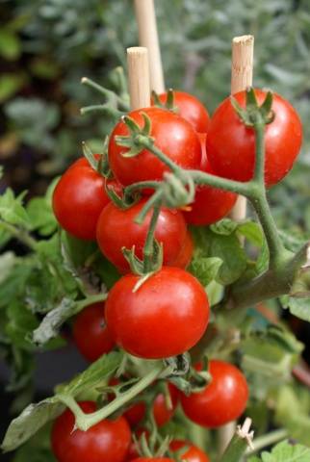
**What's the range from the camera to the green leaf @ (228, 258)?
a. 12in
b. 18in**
b

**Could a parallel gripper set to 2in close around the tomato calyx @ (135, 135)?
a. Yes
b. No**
a

